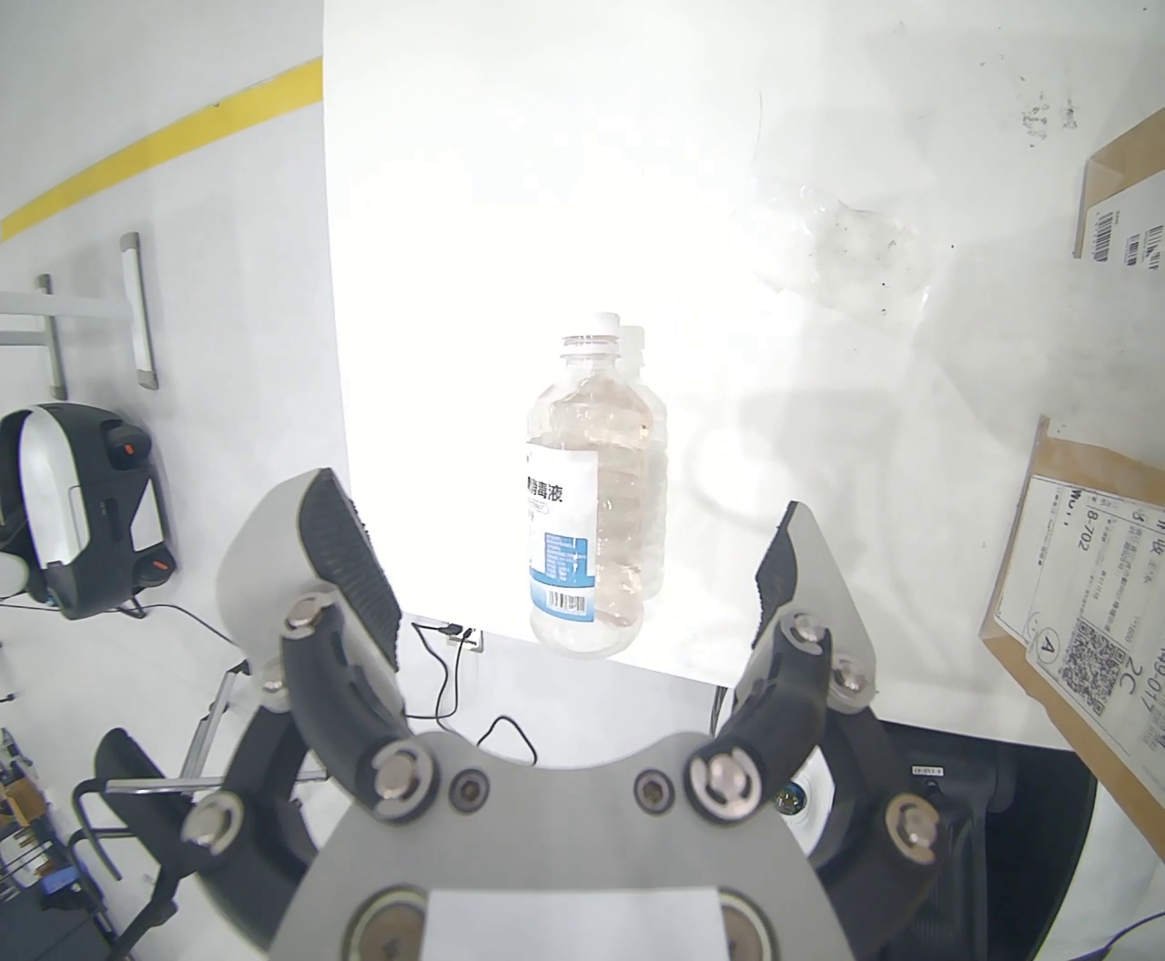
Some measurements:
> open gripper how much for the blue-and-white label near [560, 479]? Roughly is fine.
0.03 m
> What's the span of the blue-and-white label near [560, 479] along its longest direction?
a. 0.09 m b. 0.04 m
a.
